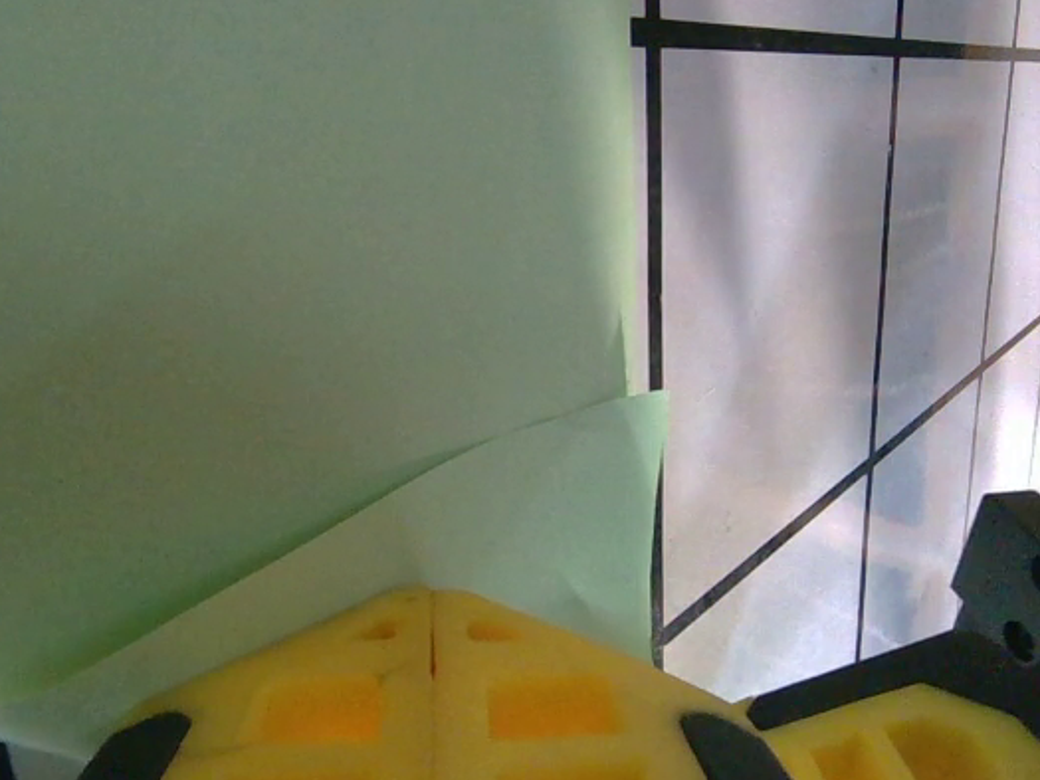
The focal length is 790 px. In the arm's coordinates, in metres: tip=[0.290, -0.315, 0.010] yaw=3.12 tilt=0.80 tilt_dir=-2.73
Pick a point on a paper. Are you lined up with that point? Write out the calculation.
Paper: at (197, 222)
Spot straight below the gripper: (412, 625)
Offset right in the image ~ -0.027 m
Offset up in the image ~ 0.048 m
Image right, in the arm's axes = (cos(yaw), sin(yaw)) = (cos(3.12), sin(3.12)) = (-1.000, 0.022)
Image up, in the arm's axes = (-sin(yaw), cos(yaw)) = (-0.022, -1.000)
Move = offset right * image right + offset up * image up = -0.027 * (-1.000, 0.022) + 0.048 * (-0.022, -1.000) = (0.026, -0.049) m
New position = tip + move = (0.290, -0.315) + (0.026, -0.049) = (0.316, -0.364) m
Distance to move = sqrt(0.026**2 + (-0.049)**2) = 0.055 m
Lined up (within 0.02 m)? 0.055 >= 0.02, so no
